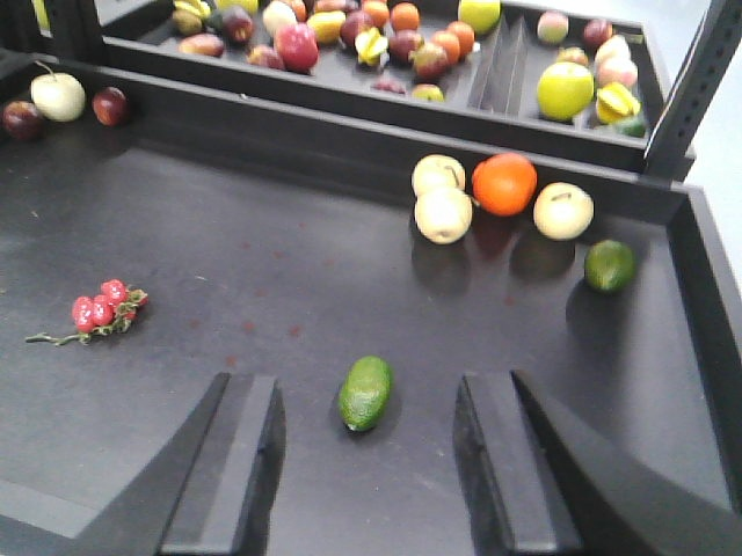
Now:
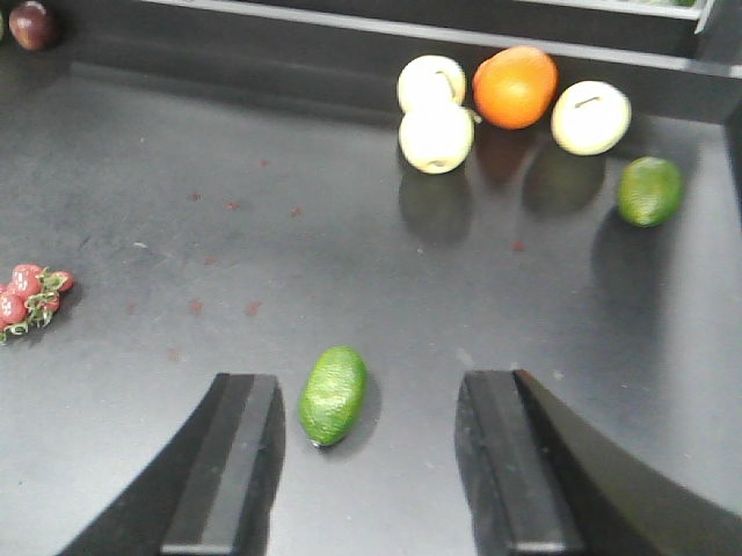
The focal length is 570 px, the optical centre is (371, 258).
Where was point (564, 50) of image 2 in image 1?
[541, 160]
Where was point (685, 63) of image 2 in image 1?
[635, 177]
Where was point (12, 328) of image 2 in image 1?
[100, 329]
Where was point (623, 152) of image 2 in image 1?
[588, 239]
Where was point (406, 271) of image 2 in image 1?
[419, 312]
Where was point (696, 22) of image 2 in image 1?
[644, 150]
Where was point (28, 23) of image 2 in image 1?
[109, 104]
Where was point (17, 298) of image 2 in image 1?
[107, 305]
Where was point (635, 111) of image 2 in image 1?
[597, 210]
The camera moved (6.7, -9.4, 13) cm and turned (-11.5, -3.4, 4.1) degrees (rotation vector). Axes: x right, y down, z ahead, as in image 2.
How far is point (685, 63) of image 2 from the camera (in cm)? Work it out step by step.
Same point in image 1: (635, 177)
Lens distortion: small
With the camera's turn undone = (635, 177) rotated by (11.5, 3.4, -4.1) degrees = (682, 29)
Shift in y = 29 - 63 = -34 px
Pixels from centre = 29 - 258 = -229 px
Depth = (focal length * move down - pixels from centre * move ahead) / shift = (570 * (-9.4) - (-229) * 13) / (-34) = (-5358 - (-2977)) / (-34) = -2381 / (-34) = 70.0 cm
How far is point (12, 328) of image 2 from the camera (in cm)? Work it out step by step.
Same point in image 1: (100, 329)
Lens distortion: small
With the camera's turn undone = (100, 329) rotated by (11.5, 3.4, -4.1) degrees = (144, 231)
Shift in x = 144 - 12 = 132 px
Pixels from centre = 144 - 371 = -227 px
Depth = (focal length * move right - pixels from centre * move ahead) / shift = (570 * 6.7 - (-227) * 13) / 132 = (3819 - (-2951)) / 132 = 6770 / 132 = 51.3 cm
